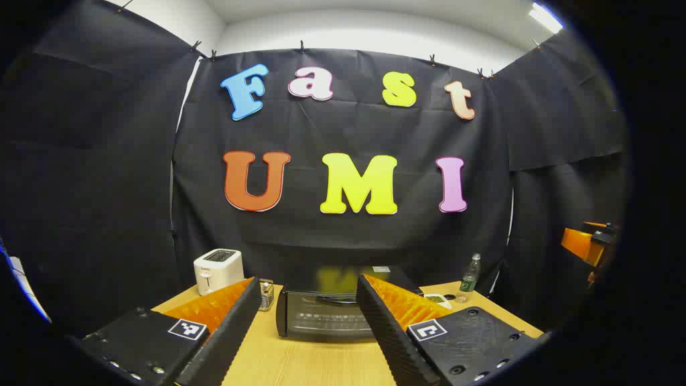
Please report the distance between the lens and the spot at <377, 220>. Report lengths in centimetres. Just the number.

86.2

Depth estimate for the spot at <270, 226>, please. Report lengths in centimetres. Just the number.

82.0

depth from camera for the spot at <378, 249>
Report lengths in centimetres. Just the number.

84.9

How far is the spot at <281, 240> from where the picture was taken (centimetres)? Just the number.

81.9

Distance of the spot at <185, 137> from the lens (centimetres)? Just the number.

75.9

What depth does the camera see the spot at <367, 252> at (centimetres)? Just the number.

84.4

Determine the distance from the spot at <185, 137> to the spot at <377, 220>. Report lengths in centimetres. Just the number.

95.9

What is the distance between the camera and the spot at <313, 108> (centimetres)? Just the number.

89.9

